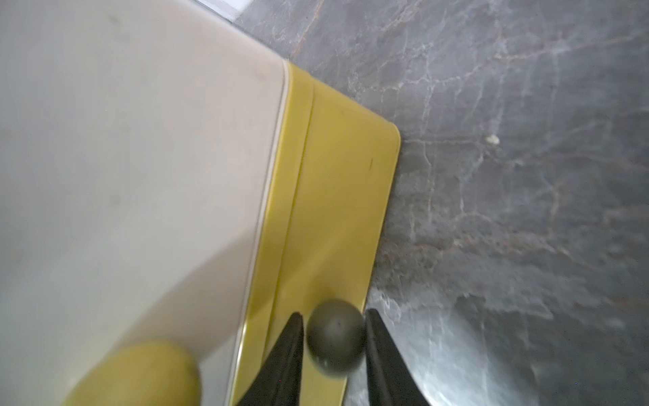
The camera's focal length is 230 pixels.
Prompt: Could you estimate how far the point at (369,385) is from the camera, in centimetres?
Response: 8.4

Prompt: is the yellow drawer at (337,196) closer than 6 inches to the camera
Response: Yes.

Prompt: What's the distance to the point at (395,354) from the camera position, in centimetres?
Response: 7.1

